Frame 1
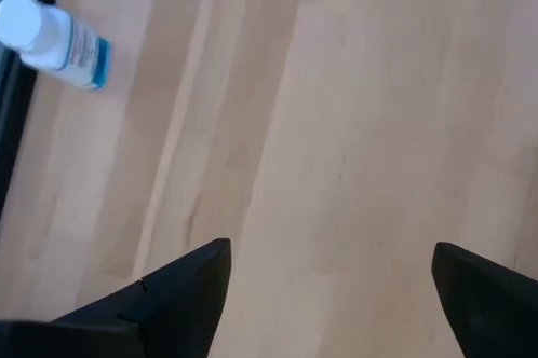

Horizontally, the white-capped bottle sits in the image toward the left.
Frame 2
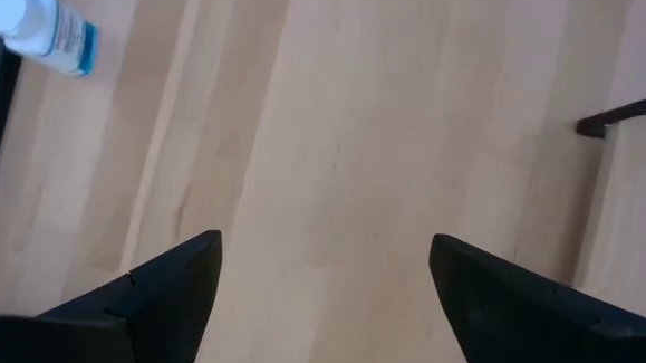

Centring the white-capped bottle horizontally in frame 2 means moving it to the right.
